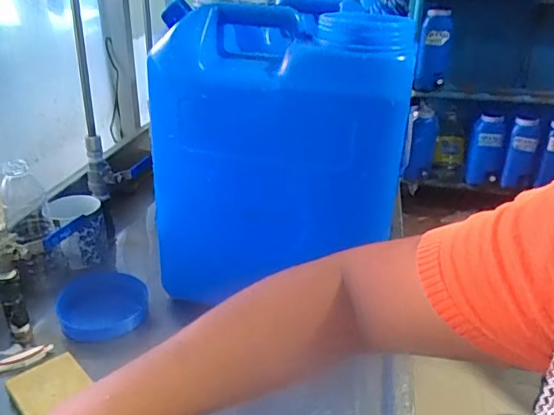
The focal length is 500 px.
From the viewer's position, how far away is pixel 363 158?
61.8 cm

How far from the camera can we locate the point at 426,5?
8.496ft

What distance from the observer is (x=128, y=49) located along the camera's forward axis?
1.238m

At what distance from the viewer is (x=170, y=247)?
27.45 inches

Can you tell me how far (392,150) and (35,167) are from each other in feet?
2.199

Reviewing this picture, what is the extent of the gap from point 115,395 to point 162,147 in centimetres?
39.4

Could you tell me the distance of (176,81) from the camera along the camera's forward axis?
0.585 metres

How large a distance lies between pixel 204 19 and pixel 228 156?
0.164 metres

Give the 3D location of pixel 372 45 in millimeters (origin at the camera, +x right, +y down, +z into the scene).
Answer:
(107, -182, 557)

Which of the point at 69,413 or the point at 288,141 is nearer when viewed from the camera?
the point at 69,413

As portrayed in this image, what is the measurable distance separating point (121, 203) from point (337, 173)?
638 mm

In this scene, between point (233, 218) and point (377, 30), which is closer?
point (377, 30)

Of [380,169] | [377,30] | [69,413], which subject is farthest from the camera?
[380,169]

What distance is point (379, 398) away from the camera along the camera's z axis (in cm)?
60.4

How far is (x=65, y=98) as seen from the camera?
3.317ft

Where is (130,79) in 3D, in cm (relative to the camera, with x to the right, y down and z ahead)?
(-36.0, -31.5, 123.2)

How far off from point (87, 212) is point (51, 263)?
0.105m

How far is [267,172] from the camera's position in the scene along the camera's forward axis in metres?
0.610

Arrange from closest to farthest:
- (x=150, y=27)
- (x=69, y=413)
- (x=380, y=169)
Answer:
1. (x=69, y=413)
2. (x=380, y=169)
3. (x=150, y=27)

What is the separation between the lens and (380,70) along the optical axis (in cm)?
56.5

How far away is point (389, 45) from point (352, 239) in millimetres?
274

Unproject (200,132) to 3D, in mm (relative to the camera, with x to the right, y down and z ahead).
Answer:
(-92, -91, 601)

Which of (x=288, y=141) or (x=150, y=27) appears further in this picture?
(x=150, y=27)
